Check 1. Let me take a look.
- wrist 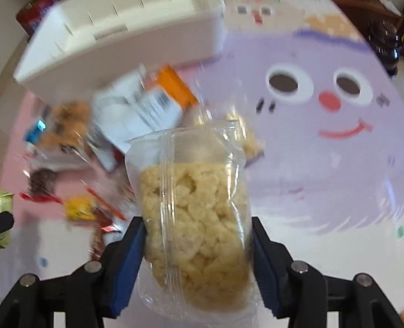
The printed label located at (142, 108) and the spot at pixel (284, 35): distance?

27.6 centimetres

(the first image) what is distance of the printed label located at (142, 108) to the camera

17.9 centimetres

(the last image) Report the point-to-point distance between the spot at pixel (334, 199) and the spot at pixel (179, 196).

18.1 centimetres

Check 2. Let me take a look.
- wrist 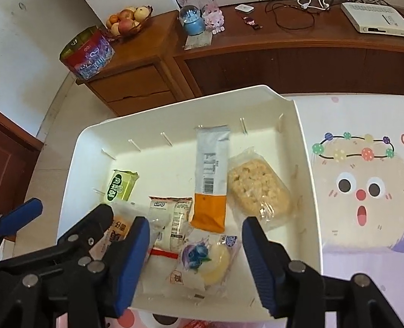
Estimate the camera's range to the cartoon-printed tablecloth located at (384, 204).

22.2 centimetres

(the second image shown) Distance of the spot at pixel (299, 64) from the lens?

89.6 centimetres

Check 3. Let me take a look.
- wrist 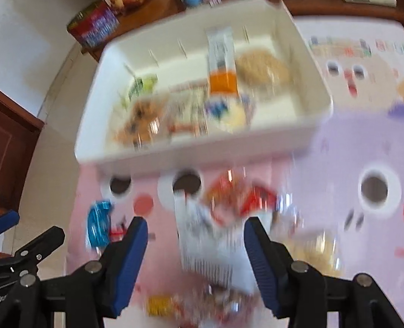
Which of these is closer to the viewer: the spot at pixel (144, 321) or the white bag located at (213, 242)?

The white bag located at (213, 242)

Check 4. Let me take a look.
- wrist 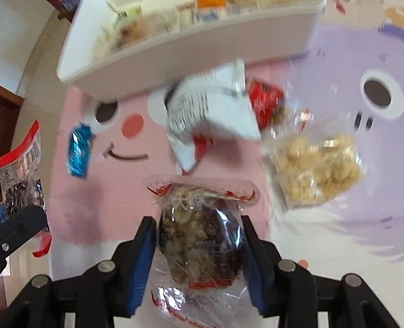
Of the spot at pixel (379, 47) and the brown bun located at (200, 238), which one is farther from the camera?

The spot at pixel (379, 47)

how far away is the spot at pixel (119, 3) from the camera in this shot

33.9 centimetres

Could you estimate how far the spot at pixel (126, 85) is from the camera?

26.0 centimetres

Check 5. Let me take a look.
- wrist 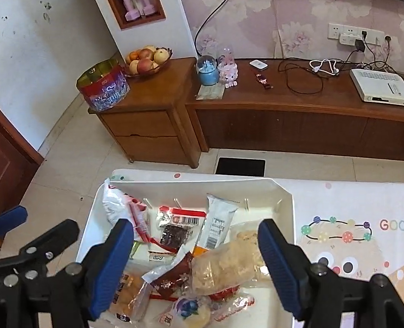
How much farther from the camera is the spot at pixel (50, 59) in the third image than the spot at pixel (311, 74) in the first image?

144.5 centimetres

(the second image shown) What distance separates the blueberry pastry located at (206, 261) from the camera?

23.6 centimetres

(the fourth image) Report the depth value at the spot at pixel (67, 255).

26.5 centimetres

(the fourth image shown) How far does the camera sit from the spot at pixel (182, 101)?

18.7 centimetres

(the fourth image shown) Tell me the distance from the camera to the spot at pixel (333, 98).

21.7 centimetres

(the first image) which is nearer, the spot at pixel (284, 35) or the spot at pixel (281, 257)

The spot at pixel (281, 257)

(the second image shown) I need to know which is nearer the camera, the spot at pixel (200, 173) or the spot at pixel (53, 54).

The spot at pixel (200, 173)

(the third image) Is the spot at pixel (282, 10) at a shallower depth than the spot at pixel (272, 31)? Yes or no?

Yes

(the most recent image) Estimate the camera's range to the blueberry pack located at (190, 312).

26.1 centimetres

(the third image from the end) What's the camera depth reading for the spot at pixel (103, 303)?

6.2 centimetres

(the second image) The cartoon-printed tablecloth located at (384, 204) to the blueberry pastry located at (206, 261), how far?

23.2 centimetres

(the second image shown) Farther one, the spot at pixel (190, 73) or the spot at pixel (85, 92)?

The spot at pixel (85, 92)

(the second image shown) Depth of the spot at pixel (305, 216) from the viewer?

21.4 centimetres

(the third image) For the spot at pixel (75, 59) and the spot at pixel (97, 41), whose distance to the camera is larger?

The spot at pixel (75, 59)

